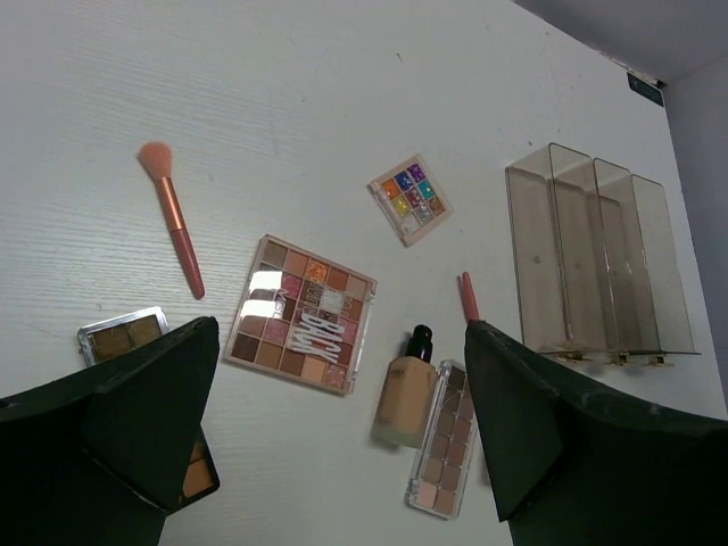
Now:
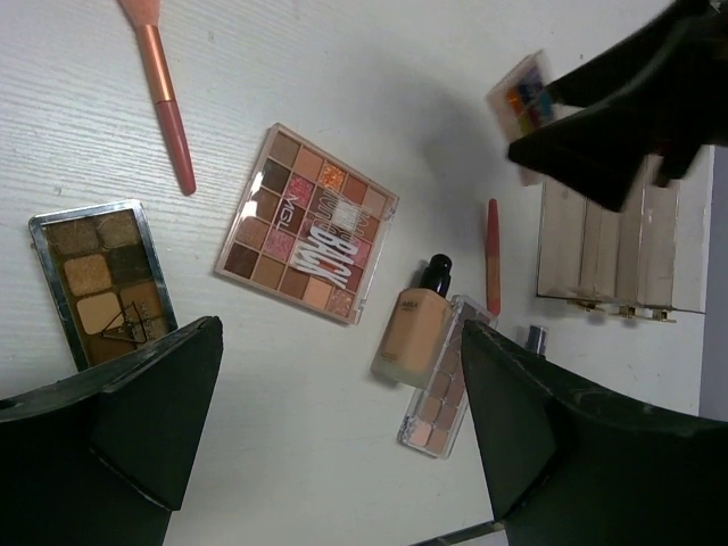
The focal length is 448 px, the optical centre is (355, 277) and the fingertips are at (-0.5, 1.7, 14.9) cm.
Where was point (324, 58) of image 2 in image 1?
[302, 179]
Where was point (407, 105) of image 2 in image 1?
[376, 206]
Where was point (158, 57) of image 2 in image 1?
[171, 198]
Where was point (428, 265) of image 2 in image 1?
[411, 336]
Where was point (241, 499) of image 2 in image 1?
out of view
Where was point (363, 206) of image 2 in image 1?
[346, 292]
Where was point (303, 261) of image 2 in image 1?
[297, 342]
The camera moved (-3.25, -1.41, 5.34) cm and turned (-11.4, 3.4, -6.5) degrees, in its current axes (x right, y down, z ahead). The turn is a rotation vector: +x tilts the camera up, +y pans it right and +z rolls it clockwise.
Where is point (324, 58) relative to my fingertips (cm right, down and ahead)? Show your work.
In image 1: (302, 179)
Lens distortion: small
Without the rotation = (302, 179) rotated by (11.4, -3.4, 6.5) degrees = (288, 71)
Parallax in x = 288 - 324 = -36 px
Pixels from centre = 288 - 355 = -67 px
Depth = (focal length * move right - pixels from centre * move ahead) / parallax = (448 * (-3.25) - (-67) * 5.34) / (-36) = (-1456 - (-357.78)) / (-36) = -1098.22 / (-36) = 30.5 cm
Right of the camera = (x - centre x) * depth / focal length = (324 - 355) * 30.5 / 448 = -2.1 cm
Down from the camera = (y - centre y) * depth / focal length = (58 - 277) * 30.5 / 448 = -14.9 cm
Offset = (right, down, depth) - fingertips = (-2.1, -14.9, 30.5) - (-0.5, 1.7, 14.9) = (-1.6, -16.6, 15.6) cm
Would closing now pinch that exact spot? no
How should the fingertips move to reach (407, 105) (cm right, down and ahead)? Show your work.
In image 1: (376, 206)
Lens distortion: small
Without the rotation = (376, 206) rotated by (11.4, -3.4, 6.5) degrees = (363, 112)
Parallax in x = 363 - 407 = -44 px
Pixels from centre = 363 - 355 = 8 px
Depth = (focal length * move right - pixels from centre * move ahead) / parallax = (448 * (-3.25) - 8 * 5.34) / (-44) = (-1456 - 42.72) / (-44) = -1498.72 / (-44) = 34.1 cm
Right of the camera = (x - centre x) * depth / focal length = (407 - 355) * 34.1 / 448 = 4.0 cm
Down from the camera = (y - centre y) * depth / focal length = (105 - 277) * 34.1 / 448 = -13.1 cm
Offset = (right, down, depth) - fingertips = (4.0, -13.1, 34.1) - (-0.5, 1.7, 14.9) = (4.5, -14.8, 19.2) cm
Would closing now pinch that exact spot? no
